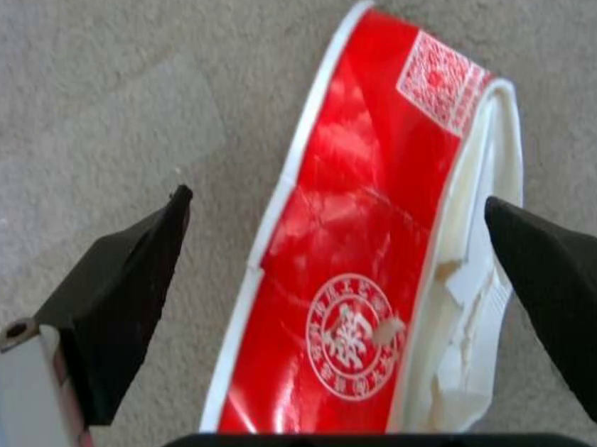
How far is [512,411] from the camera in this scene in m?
0.15

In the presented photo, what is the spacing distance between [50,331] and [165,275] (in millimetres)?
39

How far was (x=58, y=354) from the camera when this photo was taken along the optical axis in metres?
0.07

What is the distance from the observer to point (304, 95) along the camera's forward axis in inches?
7.08

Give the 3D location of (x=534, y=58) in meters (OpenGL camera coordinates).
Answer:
(0.117, 0.061, -0.166)

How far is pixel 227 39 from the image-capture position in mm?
190

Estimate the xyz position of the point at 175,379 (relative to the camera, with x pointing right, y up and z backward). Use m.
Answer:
(-0.058, -0.056, -0.169)

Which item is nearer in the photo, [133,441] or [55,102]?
[133,441]

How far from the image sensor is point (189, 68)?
0.626 ft

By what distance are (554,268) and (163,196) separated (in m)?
0.17

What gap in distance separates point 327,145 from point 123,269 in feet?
0.29

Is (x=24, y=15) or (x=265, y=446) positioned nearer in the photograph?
(x=265, y=446)

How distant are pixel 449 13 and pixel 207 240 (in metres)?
0.15

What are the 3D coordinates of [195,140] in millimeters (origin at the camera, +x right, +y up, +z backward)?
(-53, 32, -184)

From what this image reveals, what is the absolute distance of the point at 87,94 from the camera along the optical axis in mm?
197

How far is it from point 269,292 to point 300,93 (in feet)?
0.26

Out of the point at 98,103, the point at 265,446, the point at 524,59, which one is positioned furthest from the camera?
the point at 98,103

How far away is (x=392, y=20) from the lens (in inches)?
6.17

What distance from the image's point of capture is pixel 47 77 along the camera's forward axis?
0.20 metres

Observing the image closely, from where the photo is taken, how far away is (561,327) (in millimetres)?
85

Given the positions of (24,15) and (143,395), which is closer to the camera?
(143,395)

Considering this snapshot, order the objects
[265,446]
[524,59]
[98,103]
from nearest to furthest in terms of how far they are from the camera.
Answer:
[265,446], [524,59], [98,103]
